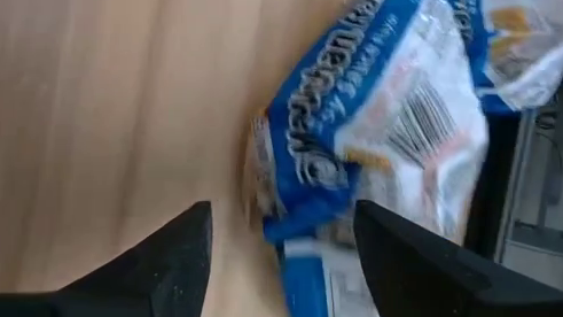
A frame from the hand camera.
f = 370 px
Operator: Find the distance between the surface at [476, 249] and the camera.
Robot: 9.9 inches
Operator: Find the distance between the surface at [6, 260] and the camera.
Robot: 3.3 inches
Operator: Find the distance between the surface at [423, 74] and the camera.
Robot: 4.8 inches
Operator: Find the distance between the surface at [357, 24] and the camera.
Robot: 4.8 inches
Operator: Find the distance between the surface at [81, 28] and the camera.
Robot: 3.5 inches
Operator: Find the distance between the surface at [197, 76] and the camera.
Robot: 4.4 inches
